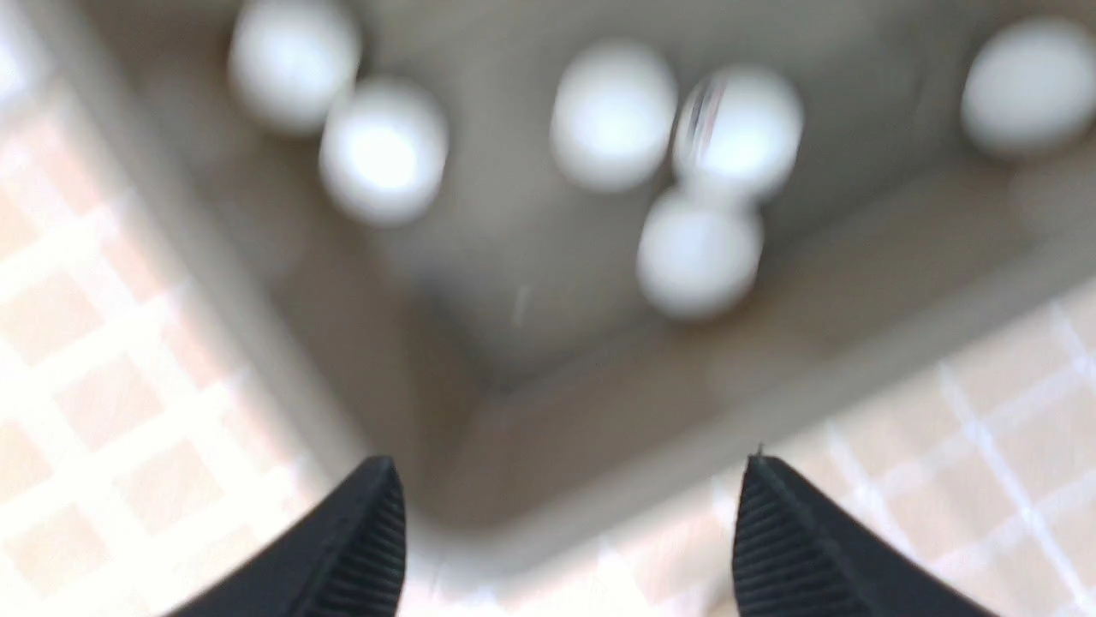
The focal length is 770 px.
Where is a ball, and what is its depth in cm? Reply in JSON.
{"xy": [614, 110], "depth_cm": 23.9}
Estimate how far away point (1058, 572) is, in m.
0.286
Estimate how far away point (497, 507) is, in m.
0.203
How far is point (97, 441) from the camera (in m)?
0.281
